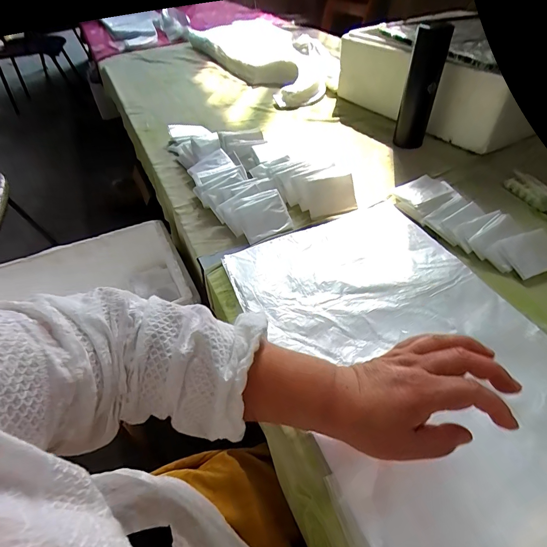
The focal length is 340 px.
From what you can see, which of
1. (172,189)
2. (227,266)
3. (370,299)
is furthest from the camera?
(172,189)

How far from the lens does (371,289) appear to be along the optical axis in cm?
47.5

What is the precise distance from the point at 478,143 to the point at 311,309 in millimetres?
544

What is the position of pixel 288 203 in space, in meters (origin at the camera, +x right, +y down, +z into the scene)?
(0.028, -0.131, 0.640)

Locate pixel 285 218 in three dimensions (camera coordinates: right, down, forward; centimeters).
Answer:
(2.1, -9.6, 59.1)

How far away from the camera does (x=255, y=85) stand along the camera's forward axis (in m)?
1.116

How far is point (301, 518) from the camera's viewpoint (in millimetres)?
356

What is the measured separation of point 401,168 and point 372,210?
0.158 m

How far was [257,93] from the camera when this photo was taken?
3.464 ft

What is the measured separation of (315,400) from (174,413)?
0.123m

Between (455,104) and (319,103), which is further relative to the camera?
(319,103)

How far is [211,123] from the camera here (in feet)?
3.328

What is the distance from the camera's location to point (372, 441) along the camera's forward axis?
0.281 meters

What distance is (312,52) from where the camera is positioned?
1235mm

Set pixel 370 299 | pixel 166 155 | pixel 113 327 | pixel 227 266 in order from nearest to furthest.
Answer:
pixel 113 327, pixel 370 299, pixel 227 266, pixel 166 155

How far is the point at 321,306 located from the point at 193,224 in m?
0.292

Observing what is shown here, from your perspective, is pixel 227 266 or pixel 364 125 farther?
pixel 364 125

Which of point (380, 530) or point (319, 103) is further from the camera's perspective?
point (319, 103)

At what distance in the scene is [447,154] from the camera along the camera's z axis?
0.740 meters

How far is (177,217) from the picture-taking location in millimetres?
630

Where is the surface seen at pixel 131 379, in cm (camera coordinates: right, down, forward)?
(-11.7, 8.8, 28.3)

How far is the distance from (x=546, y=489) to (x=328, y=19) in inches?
111.23

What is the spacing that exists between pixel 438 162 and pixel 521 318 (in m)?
0.404
